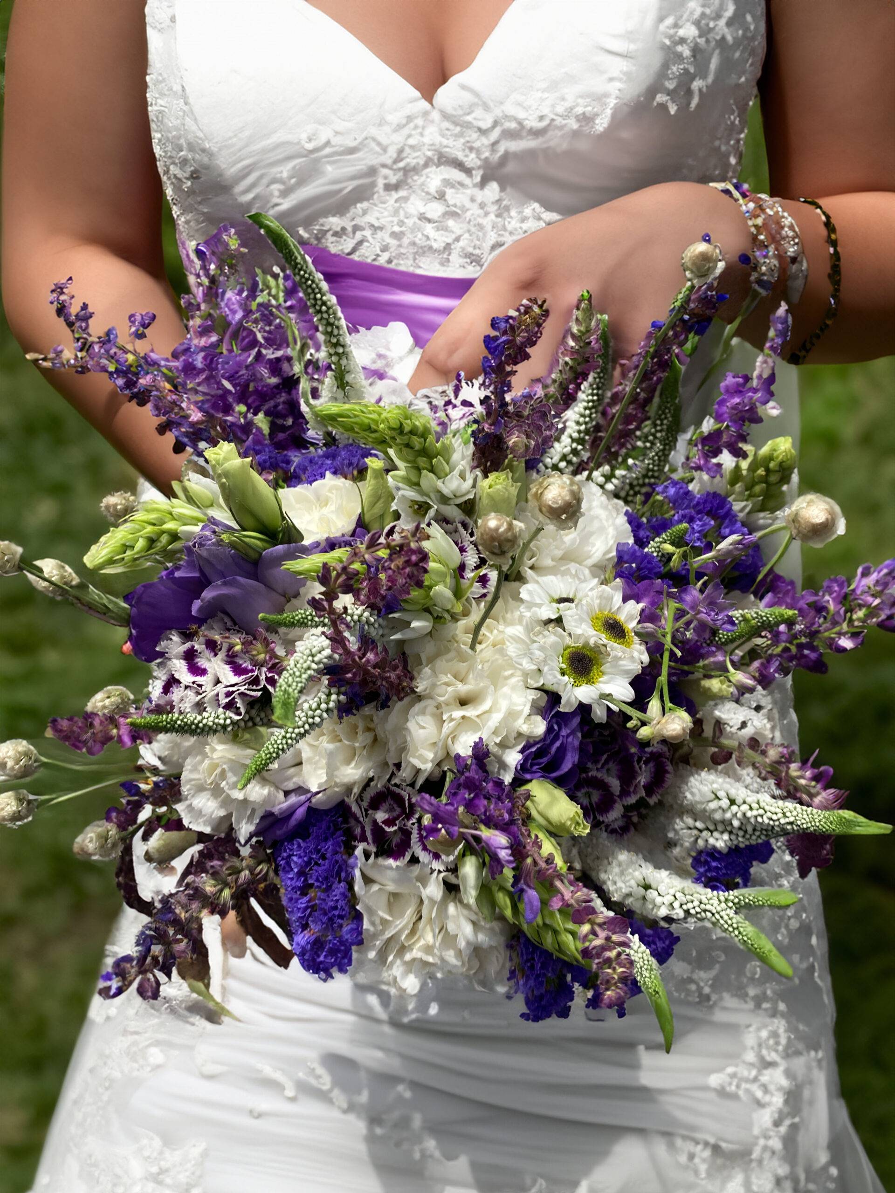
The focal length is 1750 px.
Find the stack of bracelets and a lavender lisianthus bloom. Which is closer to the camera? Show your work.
Stack of bracelets: at (783, 253), depth ≈ 72.5 cm
Lavender lisianthus bloom: at (212, 591), depth ≈ 57.3 cm
Depths: 57.3 < 72.5
Closer: lavender lisianthus bloom
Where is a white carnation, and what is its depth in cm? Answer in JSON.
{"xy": [423, 928], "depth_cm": 59.7}
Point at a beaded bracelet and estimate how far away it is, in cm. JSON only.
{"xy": [832, 280], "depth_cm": 77.0}
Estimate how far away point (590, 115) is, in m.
0.756
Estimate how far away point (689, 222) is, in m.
0.680
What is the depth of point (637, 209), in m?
0.686
